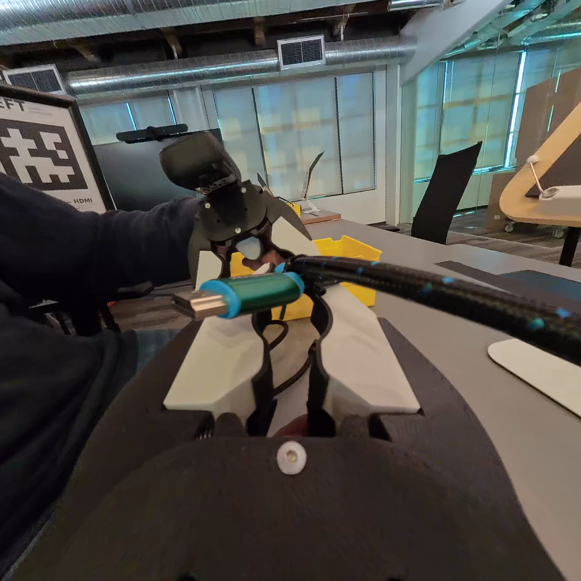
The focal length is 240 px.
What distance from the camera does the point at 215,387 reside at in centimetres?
6.7

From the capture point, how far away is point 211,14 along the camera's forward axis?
8.228ft

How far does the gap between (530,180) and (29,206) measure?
61.1 centimetres

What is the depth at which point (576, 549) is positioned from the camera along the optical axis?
0.139 meters

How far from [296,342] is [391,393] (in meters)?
0.317

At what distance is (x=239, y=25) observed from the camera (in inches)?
125.90

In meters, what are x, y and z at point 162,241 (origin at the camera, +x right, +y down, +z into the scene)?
(-0.192, -0.074, 0.365)

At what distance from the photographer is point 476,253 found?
2.157 feet

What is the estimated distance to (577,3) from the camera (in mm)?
3212

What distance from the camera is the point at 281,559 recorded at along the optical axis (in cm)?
3.8

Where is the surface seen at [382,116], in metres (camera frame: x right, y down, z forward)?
(1.765, -3.358, 4.701)

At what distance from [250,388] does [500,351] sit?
1.138 feet

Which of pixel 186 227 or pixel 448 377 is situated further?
pixel 186 227

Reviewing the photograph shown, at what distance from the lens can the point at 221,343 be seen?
8.1cm

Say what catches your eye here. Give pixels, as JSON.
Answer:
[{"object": "braided HDMI cable", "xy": [440, 292]}, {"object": "yellow bin", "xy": [362, 294]}]

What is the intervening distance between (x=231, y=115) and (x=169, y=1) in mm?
2231

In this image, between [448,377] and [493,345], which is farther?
[493,345]

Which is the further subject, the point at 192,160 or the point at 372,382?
the point at 192,160
